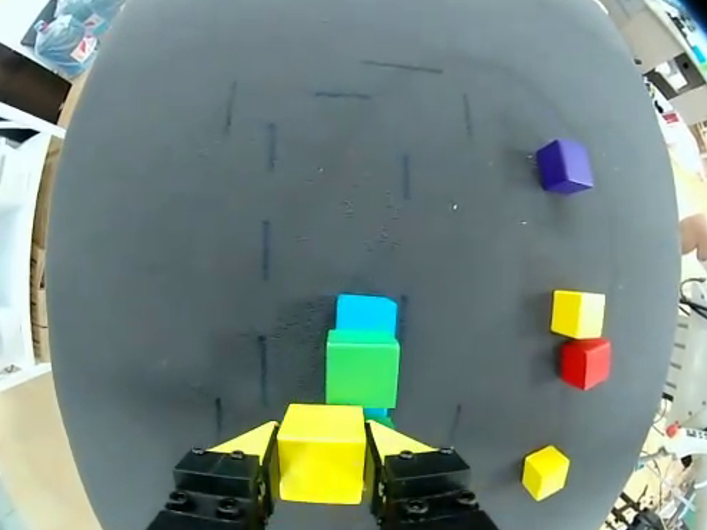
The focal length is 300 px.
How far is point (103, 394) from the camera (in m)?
0.197
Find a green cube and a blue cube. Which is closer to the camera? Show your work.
Green cube: at (363, 368), depth: about 12.3 cm
Blue cube: at (366, 314), depth: about 14.9 cm
Comparison: 12.3 < 14.9
Closer: green cube
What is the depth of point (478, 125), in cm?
16.0
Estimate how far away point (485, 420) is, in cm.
18.4
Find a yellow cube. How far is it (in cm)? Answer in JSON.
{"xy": [321, 451], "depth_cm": 9.3}
